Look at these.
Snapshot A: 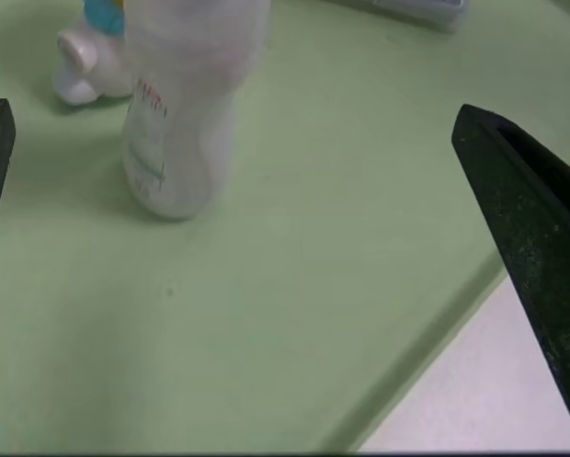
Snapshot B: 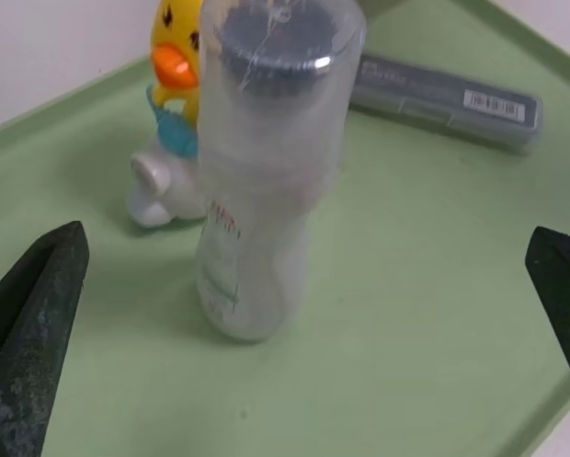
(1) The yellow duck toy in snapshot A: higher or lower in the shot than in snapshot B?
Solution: higher
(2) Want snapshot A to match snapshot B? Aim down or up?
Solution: up
